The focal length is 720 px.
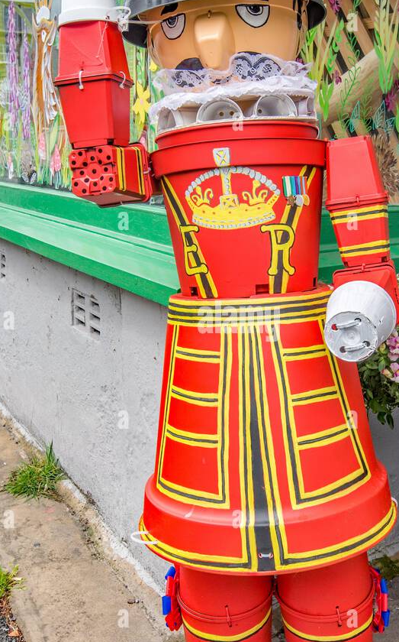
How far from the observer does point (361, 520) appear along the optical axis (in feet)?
5.21

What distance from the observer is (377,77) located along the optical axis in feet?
9.04

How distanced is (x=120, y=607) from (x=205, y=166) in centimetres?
175

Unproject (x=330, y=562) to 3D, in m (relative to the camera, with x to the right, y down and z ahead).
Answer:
(0.29, 0.52, 1.53)

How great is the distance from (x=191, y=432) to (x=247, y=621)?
50cm

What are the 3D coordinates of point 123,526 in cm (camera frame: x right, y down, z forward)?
(-31, 83, 291)

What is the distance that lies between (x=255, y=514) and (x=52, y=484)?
2.22m

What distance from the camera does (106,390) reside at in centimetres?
298

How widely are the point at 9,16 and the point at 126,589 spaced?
3296mm

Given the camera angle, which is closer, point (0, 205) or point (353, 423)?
point (353, 423)

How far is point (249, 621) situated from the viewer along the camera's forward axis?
1718 mm

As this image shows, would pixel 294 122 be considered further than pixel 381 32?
No

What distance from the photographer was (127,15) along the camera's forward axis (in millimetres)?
1664

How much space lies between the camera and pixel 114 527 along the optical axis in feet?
9.84

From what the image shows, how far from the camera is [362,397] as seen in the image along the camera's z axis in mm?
1779

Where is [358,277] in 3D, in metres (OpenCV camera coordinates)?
(0.35, -0.10, 1.56)

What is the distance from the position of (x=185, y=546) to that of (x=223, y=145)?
0.88 m

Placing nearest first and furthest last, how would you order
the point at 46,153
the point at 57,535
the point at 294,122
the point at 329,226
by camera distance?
the point at 294,122
the point at 329,226
the point at 57,535
the point at 46,153

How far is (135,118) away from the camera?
2.69m

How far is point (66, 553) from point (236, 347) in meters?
1.80

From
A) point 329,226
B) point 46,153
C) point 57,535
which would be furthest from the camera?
point 46,153

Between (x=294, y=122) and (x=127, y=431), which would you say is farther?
(x=127, y=431)

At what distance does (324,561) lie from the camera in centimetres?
153
